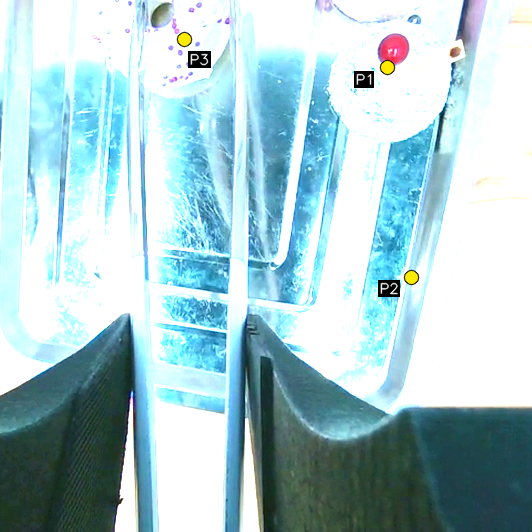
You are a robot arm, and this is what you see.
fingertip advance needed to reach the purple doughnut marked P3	152 mm
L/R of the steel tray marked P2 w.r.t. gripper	Right
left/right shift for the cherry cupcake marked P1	Right by 82 mm
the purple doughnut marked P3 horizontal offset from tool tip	Left by 8 mm
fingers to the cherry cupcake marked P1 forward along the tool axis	117 mm
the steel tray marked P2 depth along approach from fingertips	76 mm
